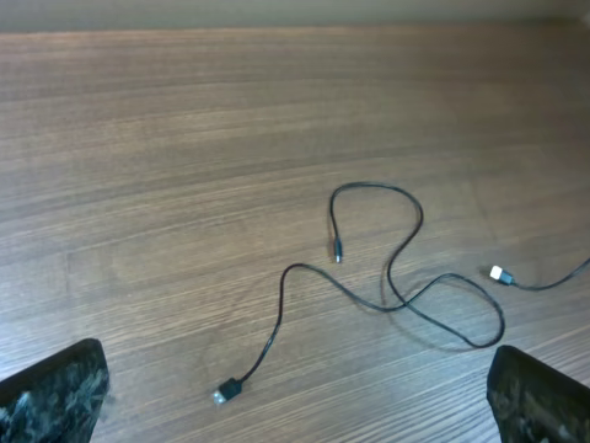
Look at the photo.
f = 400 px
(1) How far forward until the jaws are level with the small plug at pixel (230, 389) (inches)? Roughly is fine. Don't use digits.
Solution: Seven inches
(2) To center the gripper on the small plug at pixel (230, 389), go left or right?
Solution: Left
